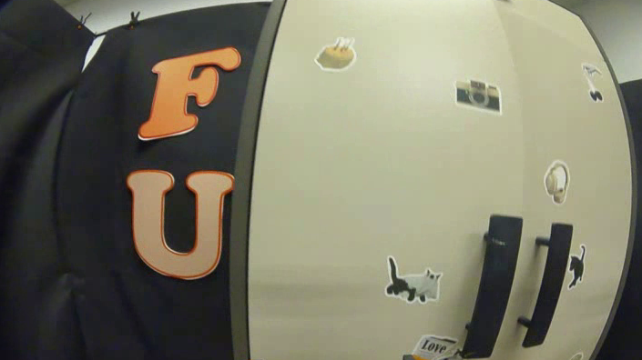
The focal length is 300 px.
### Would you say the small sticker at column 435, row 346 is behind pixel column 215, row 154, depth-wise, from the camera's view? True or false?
False.

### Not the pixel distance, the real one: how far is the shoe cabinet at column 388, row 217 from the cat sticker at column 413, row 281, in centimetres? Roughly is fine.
8 centimetres.

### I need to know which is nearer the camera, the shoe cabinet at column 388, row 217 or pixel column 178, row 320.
The shoe cabinet at column 388, row 217.

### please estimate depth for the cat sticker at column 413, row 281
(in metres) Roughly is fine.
0.26 metres.

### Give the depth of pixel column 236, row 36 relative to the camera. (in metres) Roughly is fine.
0.83 metres.

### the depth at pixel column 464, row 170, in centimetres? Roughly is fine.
28 centimetres.

